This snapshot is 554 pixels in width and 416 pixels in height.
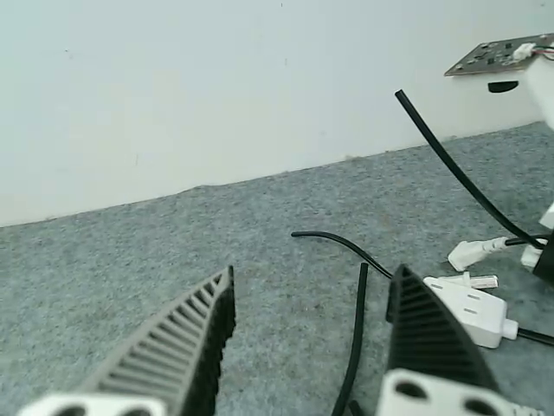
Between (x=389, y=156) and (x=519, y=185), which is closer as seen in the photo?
(x=519, y=185)

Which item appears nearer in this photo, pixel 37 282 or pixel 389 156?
pixel 37 282

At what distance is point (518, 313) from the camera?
9.69 inches

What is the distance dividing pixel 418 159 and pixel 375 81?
0.098 meters

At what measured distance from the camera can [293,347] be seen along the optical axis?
0.857ft

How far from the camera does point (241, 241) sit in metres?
0.374

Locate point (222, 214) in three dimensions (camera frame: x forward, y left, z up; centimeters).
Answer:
(42.0, 5.8, -0.6)

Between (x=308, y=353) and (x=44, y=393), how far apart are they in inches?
7.26

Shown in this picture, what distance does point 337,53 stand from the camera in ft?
1.292

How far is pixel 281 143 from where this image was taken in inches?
17.46

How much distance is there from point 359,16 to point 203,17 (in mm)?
149

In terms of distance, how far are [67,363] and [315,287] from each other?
7.59 inches

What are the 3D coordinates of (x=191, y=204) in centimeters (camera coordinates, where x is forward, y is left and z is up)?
(44.8, 9.6, 0.5)

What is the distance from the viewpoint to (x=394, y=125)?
436mm

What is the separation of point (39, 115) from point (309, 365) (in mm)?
377

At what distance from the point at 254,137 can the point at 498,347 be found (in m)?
0.305

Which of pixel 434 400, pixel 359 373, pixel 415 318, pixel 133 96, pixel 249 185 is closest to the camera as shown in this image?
pixel 434 400

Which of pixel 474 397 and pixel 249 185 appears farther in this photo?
pixel 249 185

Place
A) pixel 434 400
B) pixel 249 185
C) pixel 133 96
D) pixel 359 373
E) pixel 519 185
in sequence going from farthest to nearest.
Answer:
pixel 249 185
pixel 133 96
pixel 519 185
pixel 359 373
pixel 434 400

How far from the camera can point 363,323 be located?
0.871 feet

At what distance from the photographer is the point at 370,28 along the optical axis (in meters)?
0.383

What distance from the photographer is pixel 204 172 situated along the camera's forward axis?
1.504 feet

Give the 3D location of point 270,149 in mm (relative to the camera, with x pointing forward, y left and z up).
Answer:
(447, 6, 69)
